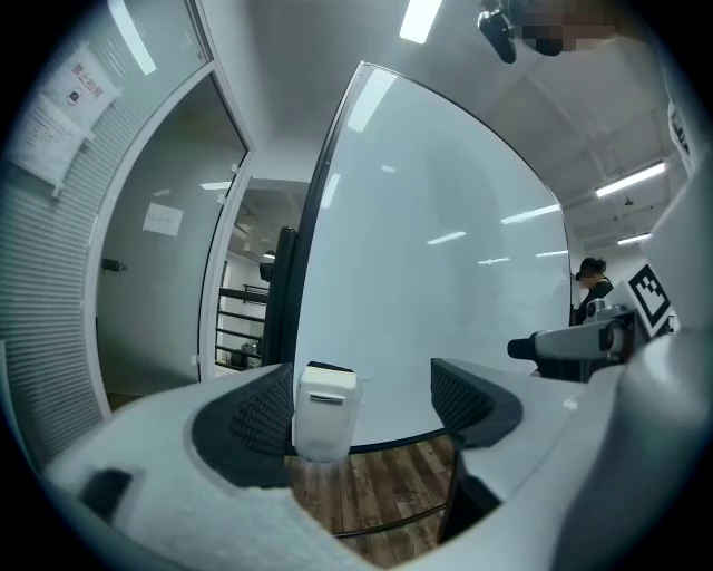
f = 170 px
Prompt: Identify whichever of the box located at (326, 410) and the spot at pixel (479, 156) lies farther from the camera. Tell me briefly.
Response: The spot at pixel (479, 156) is the farther one.

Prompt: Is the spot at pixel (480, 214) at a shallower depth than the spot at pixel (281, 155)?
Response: Yes.

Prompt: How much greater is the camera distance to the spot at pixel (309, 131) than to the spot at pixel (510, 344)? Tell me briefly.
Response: Estimated 127.5 centimeters.

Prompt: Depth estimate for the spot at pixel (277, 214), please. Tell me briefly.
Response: The depth is 339.2 centimeters.

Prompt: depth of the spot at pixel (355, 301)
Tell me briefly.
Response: Estimated at 22.1 centimeters.

